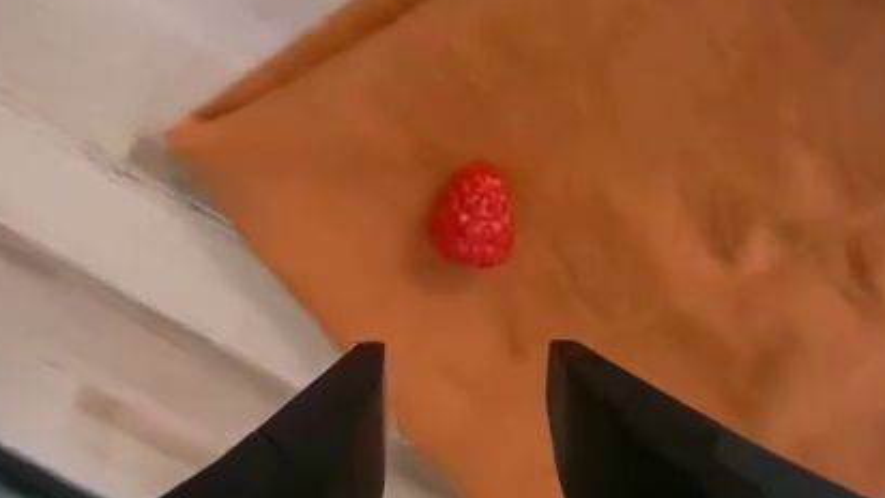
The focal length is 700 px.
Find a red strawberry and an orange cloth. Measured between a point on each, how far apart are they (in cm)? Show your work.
Red strawberry: at (475, 215), depth ~ 18.4 cm
Orange cloth: at (742, 119), depth ~ 17.5 cm
Difference in the image plane ~ 7.0 cm
Depth difference = 18.4 - 17.5 = 0.9 cm
Straight-line distance = sqrt(difference in the image plane**2 + depth difference**2) = sqrt(7.0**2 + 0.9**2) = 7.1 cm
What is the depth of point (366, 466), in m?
0.08
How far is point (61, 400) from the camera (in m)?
0.25
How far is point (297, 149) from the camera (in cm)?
19.7
